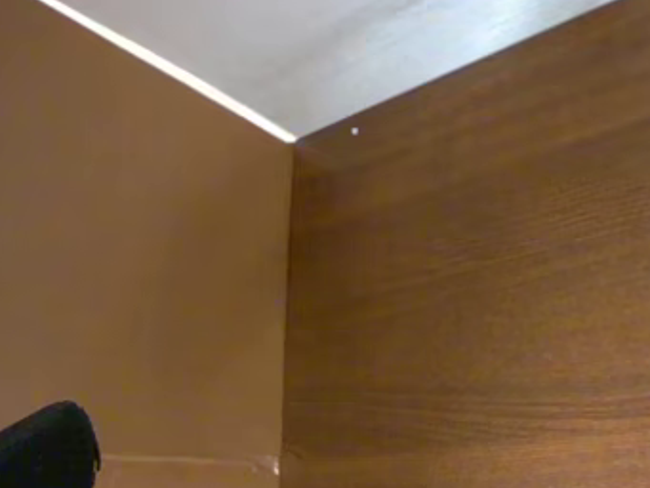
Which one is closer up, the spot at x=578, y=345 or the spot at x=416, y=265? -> It looks like the spot at x=578, y=345 is nearer.
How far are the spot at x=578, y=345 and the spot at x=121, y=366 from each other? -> It comes to 42.2 centimeters.
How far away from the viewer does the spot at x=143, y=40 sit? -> Approximately 71.6 centimeters.
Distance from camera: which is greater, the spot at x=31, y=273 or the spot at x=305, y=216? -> Probably the spot at x=305, y=216.
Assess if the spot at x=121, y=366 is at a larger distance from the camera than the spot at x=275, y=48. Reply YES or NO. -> NO
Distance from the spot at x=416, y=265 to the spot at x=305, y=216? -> Roughly 20.3 centimeters.
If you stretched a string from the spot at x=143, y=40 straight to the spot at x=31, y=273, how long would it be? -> Somewhere around 28.9 centimeters.
